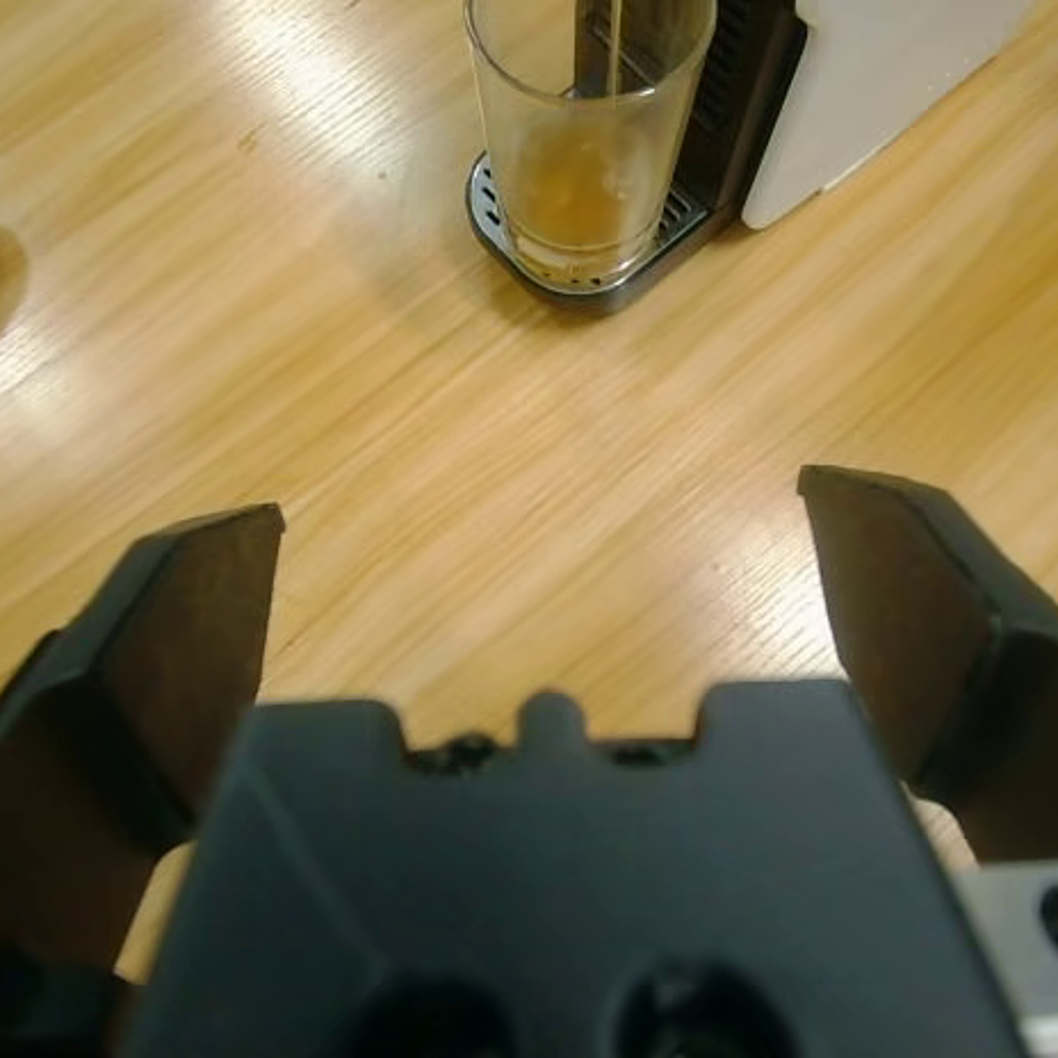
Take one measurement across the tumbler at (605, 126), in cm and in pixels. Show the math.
True size ~ 6.3 cm
Endpoints: (484, 126), (685, 126)
Size in pixels = 685 - 484 = 201 px
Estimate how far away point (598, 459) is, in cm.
27.7
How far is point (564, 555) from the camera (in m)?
0.268
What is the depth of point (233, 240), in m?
0.300
